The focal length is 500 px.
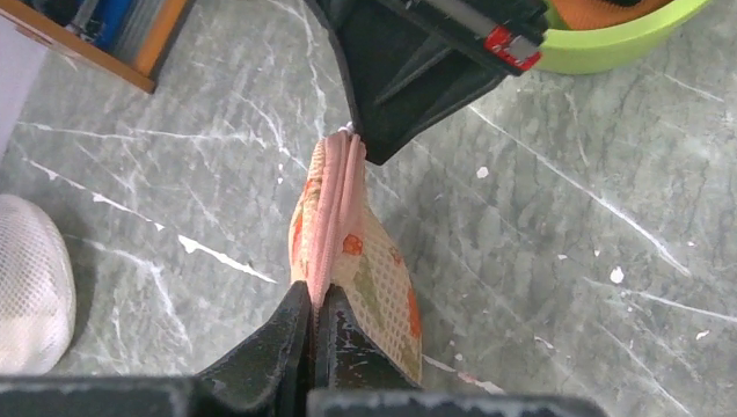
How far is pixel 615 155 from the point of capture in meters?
0.286

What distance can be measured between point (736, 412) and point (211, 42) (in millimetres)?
432

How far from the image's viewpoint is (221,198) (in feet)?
1.255

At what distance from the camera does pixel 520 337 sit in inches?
11.06

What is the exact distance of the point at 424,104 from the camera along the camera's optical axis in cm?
20.8

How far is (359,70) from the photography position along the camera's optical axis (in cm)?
19.5

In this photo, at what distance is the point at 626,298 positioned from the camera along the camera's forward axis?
26.7cm

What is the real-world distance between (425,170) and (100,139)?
12.36 inches

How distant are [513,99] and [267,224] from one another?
18.7cm

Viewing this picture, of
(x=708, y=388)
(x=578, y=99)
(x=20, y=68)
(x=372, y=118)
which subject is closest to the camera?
(x=372, y=118)

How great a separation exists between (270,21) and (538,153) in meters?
0.238

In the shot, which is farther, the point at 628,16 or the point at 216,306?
the point at 216,306

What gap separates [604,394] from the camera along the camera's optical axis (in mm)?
260

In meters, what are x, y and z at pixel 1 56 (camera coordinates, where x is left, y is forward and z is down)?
(0.368, 0.487, -0.153)

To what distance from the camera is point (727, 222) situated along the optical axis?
0.850 ft

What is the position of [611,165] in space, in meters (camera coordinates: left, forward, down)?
(-0.135, 0.286, -0.024)

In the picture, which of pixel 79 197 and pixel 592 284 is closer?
pixel 592 284

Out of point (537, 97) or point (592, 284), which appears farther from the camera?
point (537, 97)

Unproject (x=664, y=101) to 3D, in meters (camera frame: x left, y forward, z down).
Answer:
(-0.162, 0.284, -0.058)

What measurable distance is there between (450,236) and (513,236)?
0.123ft

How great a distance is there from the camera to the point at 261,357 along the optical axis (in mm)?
86

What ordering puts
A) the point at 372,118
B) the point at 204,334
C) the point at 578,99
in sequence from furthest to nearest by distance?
1. the point at 204,334
2. the point at 578,99
3. the point at 372,118

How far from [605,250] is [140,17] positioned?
43.5 cm
